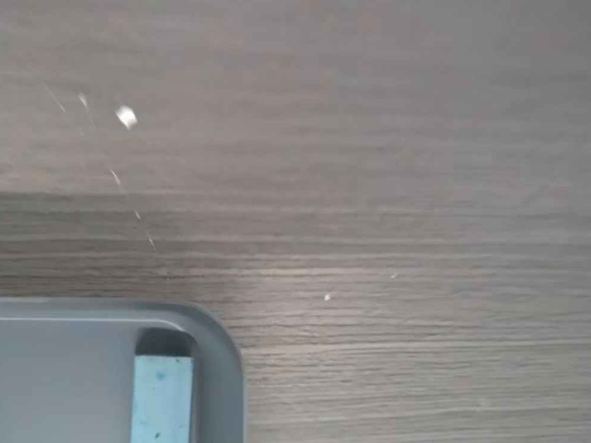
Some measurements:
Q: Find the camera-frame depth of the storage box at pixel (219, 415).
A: The range from the camera to the storage box at pixel (219, 415) is 161 millimetres.
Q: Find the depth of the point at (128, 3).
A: The range from the camera to the point at (128, 3) is 173 millimetres.
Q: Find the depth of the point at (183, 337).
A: The range from the camera to the point at (183, 337) is 160 millimetres.
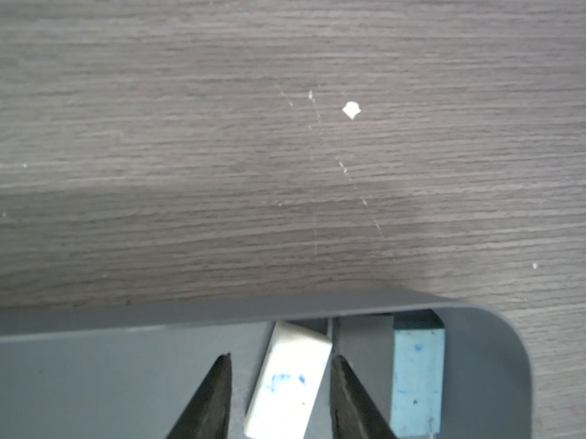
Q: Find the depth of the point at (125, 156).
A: The range from the camera to the point at (125, 156) is 114 millimetres.
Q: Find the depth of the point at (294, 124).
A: The range from the camera to the point at (294, 124) is 121 millimetres.
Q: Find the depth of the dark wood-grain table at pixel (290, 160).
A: The range from the camera to the dark wood-grain table at pixel (290, 160) is 121 millimetres.
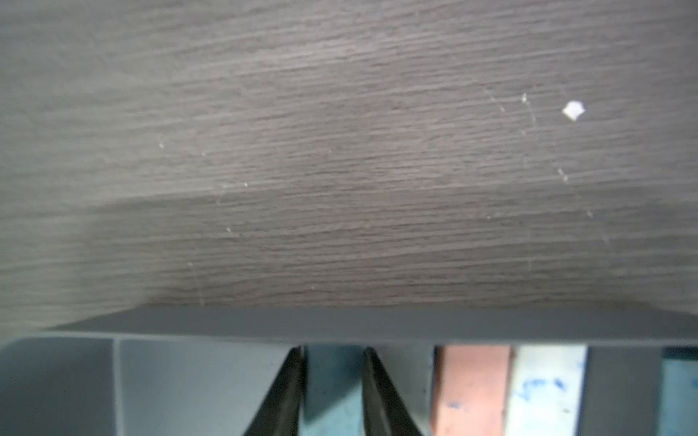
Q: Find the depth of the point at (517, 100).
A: The range from the camera to the point at (517, 100) is 101 millimetres.
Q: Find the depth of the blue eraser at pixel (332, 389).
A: The range from the camera to the blue eraser at pixel (332, 389) is 83 millimetres.
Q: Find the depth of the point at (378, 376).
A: The range from the camera to the point at (378, 376) is 77 millimetres.
